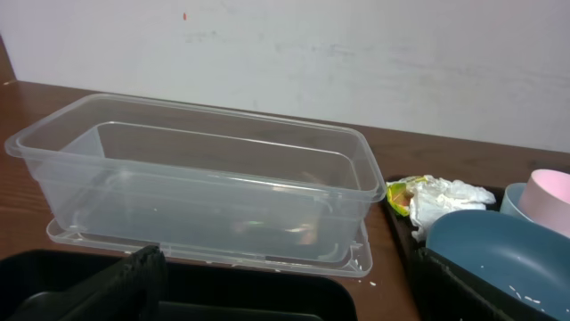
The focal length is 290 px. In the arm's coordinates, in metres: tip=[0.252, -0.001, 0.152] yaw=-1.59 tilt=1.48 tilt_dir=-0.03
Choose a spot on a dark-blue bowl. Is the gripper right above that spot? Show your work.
Dark-blue bowl: pixel (501, 246)
Where the gripper would land: below the picture
Offset right in the picture: about 0.266 m
Offset up in the picture: about 0.166 m
Picture right, in the arm's axes = (cos(yaw), sin(yaw)) = (cos(-1.59), sin(-1.59)) = (-0.019, -1.000)
Picture up, in the arm's axes = (-sin(yaw), cos(yaw)) = (1.000, -0.019)
Move = offset right * picture right + offset up * picture up = 0.266 * (-0.019, -1.000) + 0.166 * (1.000, -0.019) = (0.161, -0.269) m
Target = tip + move = (0.252, -0.001) + (0.161, -0.269) = (0.413, -0.270) m
Length of the move = sqrt(0.161^2 + (-0.269)^2) = 0.313 m
Lined up (within 0.02 m)? 0.313 >= 0.02, so no
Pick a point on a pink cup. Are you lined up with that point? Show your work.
Pink cup: pixel (545, 197)
Where the gripper would land: below the picture
Offset right in the picture: about 0.296 m
Offset up in the picture: about 0.187 m
Picture right, in the arm's axes = (cos(yaw), sin(yaw)) = (cos(-1.59), sin(-1.59)) = (-0.019, -1.000)
Picture up, in the arm's axes = (-sin(yaw), cos(yaw)) = (1.000, -0.019)
Move = offset right * picture right + offset up * picture up = 0.296 * (-0.019, -1.000) + 0.187 * (1.000, -0.019) = (0.181, -0.300) m
Target = tip + move = (0.252, -0.001) + (0.181, -0.300) = (0.433, -0.301) m
Length of the move = sqrt(0.181^2 + (-0.300)^2) = 0.350 m
Lined up (within 0.02 m)? 0.350 >= 0.02, so no
